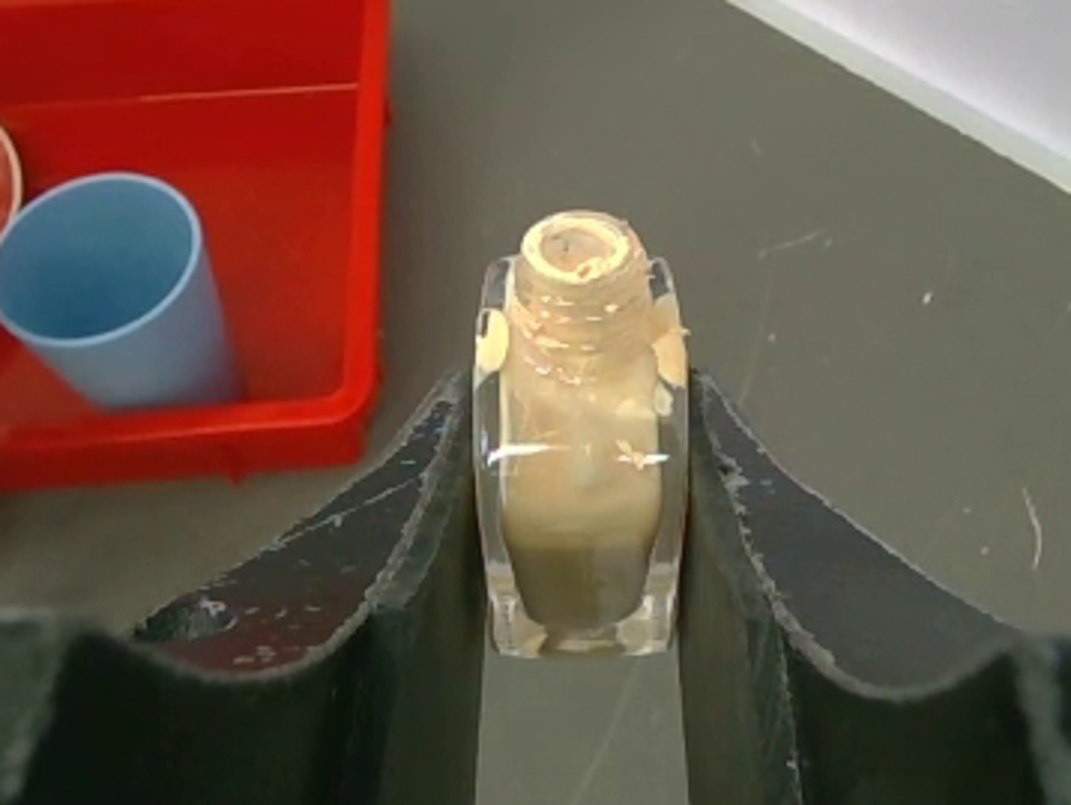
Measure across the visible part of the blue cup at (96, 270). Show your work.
Real size: about 10.3 cm
Edges: (73, 180), (132, 409)
Size in pixels = sqrt((132 - 73)^2 + (409 - 180)^2) = 236 px
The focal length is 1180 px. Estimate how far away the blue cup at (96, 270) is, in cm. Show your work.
Distance from the camera = focal length * real size / size in pixels = 1180 * 10.3 / 236 = 51.5 cm
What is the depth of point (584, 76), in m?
0.741
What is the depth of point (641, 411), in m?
0.112
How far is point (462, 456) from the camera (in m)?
0.114
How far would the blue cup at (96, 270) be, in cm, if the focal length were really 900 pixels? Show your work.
Distance from the camera = focal length * real size / size in pixels = 900 * 10.3 / 236 = 39.3 cm
